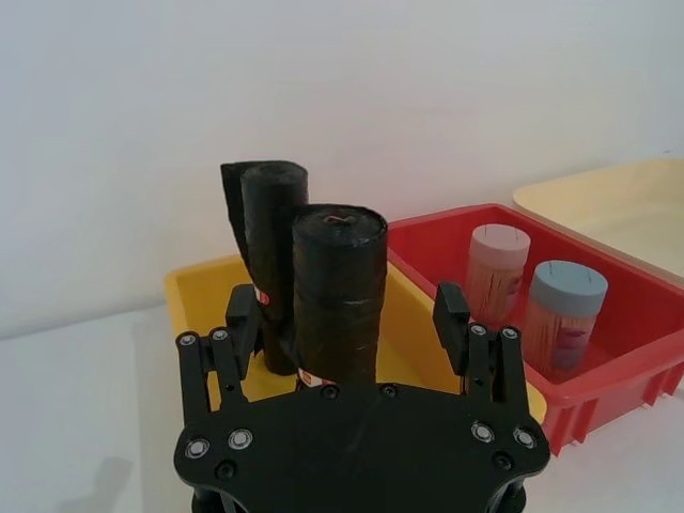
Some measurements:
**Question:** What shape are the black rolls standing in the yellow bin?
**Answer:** They are shaped like cylinders.

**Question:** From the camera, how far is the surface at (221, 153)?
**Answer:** 40.1 cm

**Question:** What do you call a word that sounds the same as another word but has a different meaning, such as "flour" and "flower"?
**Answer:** It is called a homophone.

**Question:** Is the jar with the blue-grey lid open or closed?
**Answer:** Closed

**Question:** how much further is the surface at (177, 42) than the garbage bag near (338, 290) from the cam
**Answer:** 14.7 cm

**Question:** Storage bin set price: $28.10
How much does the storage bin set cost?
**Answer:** The storage bin set costs $28.10.

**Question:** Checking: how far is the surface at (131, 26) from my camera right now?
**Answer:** 33.0 cm

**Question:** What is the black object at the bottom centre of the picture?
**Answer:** A robot gripper

